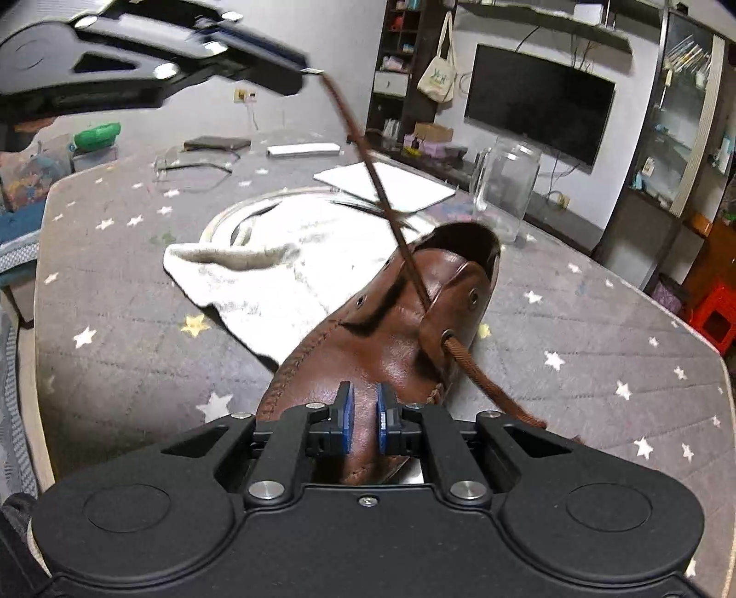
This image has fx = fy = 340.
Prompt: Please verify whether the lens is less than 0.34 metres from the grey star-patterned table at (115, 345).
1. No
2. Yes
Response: 2

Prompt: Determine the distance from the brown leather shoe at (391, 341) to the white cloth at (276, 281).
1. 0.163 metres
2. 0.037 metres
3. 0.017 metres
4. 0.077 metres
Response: 1

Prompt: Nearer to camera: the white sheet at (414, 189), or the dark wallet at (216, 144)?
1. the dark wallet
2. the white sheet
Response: 2

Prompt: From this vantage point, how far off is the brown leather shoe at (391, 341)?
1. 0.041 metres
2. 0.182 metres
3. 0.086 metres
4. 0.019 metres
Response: 2

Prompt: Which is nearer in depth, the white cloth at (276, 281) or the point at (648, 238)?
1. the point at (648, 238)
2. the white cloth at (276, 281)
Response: 2

